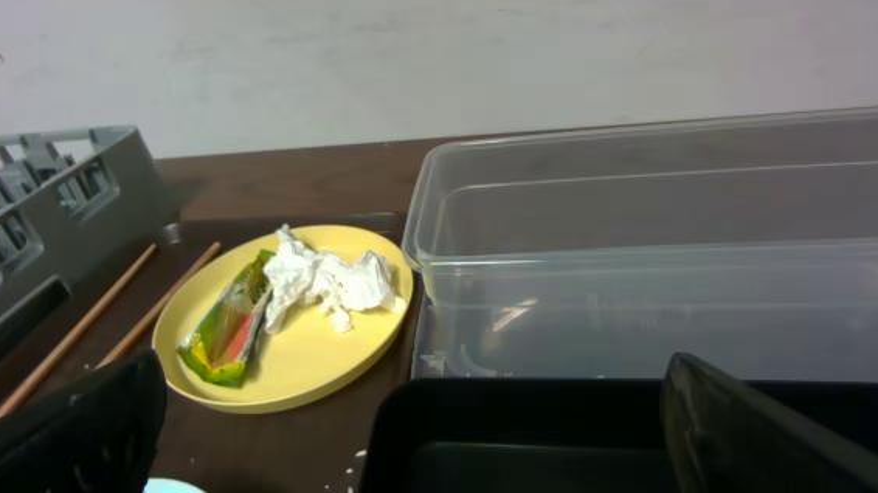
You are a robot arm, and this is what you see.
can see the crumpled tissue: yes
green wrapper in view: yes
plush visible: no
